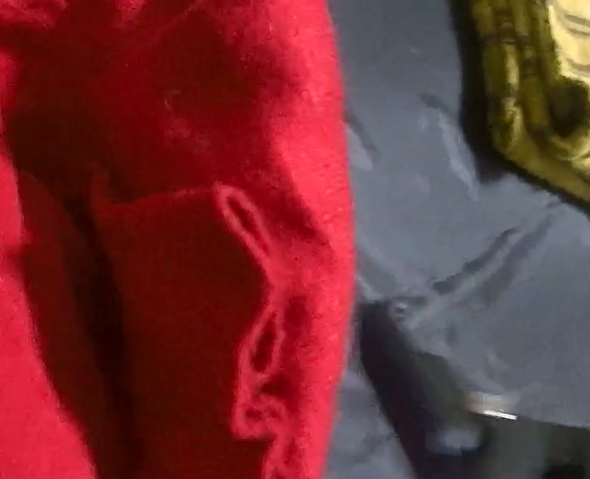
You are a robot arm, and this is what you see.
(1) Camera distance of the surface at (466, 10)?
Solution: 321mm.
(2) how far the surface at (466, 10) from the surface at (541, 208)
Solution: 155mm.
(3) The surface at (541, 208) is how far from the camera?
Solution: 329mm.
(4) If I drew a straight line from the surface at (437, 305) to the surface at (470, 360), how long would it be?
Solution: 47mm.
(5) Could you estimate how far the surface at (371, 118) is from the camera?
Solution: 258mm.
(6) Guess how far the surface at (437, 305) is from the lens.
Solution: 264mm.
